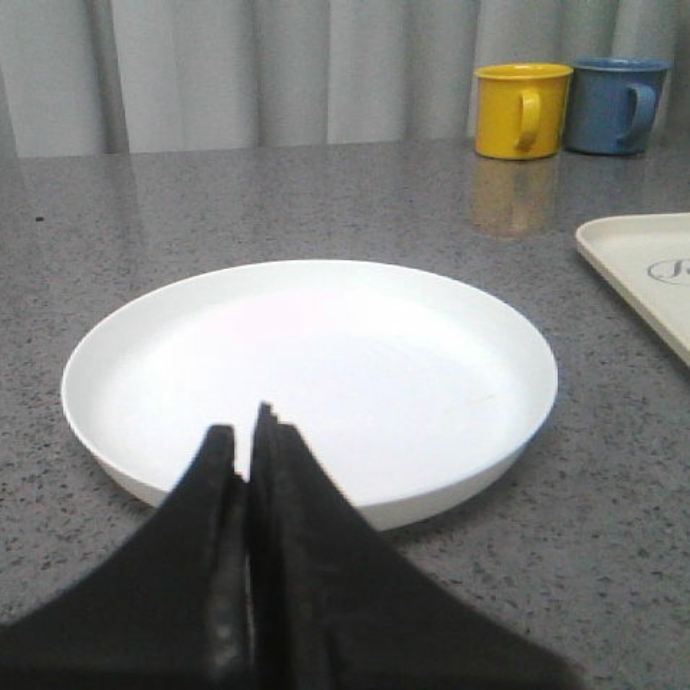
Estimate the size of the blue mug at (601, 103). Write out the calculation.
Physical span ≈ 6.7 cm
Endpoints: (568, 99), (656, 110)
Span in pixels = sqrt((656 - 568)^2 + (110 - 99)^2) = 89 px
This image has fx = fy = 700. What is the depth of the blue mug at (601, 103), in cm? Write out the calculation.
Depth = focal length * physical span / span in pixels = 700 * 6.7 / 89 = 52.7 cm
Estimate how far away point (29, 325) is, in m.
0.359
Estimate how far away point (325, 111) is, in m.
0.691
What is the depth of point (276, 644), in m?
0.080
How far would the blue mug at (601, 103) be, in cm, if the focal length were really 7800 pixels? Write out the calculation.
Depth = focal length * physical span / span in pixels = 7800 * 6.7 / 89 = 587.2 cm
